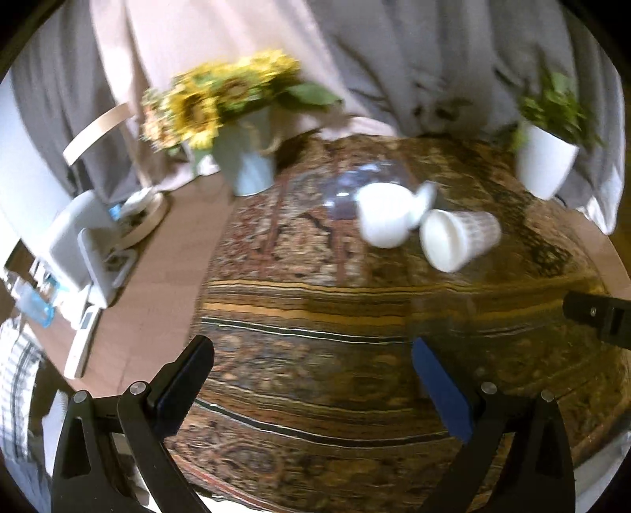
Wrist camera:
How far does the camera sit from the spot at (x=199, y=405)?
Roughly 21.4 centimetres
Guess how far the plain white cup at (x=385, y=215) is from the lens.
Roughly 26.3 centimetres
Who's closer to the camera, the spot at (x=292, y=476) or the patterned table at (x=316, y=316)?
The spot at (x=292, y=476)
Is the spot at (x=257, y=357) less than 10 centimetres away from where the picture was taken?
No
